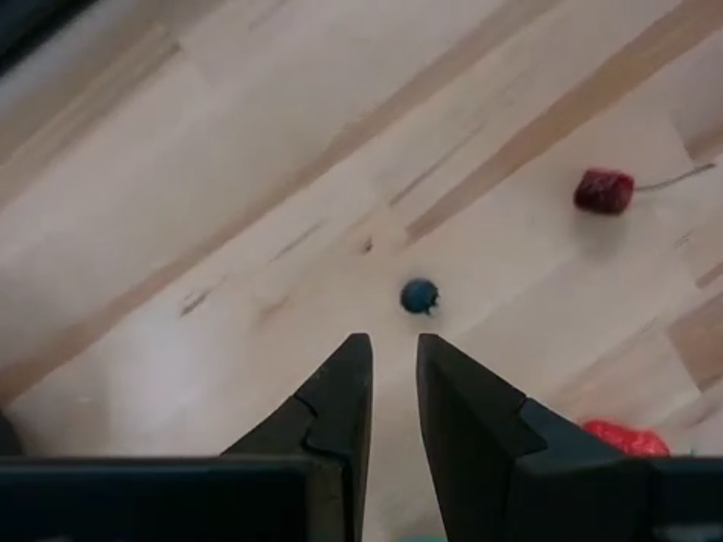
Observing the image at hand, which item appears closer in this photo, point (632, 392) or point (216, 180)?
point (216, 180)

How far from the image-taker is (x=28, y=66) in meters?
0.177

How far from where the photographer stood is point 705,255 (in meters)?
0.209

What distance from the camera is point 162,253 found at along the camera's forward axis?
0.194 m

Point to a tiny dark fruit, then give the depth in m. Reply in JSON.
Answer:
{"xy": [420, 294], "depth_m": 0.195}

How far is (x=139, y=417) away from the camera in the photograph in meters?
0.206

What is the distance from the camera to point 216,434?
21.0cm

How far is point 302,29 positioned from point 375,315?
0.372 feet

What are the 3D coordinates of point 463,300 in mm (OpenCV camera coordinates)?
(42, 12, 206)

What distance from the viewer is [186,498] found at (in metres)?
0.035

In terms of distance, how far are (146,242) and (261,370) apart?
0.069 metres

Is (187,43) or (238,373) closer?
(187,43)

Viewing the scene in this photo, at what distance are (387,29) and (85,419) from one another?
19.8cm

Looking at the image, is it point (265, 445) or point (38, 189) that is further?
point (38, 189)

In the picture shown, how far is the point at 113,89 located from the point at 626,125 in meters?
0.198

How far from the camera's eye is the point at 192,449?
0.210 meters

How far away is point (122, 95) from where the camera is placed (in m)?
0.181

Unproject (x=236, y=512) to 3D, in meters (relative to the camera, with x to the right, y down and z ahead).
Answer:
(-0.009, 0.017, 0.035)
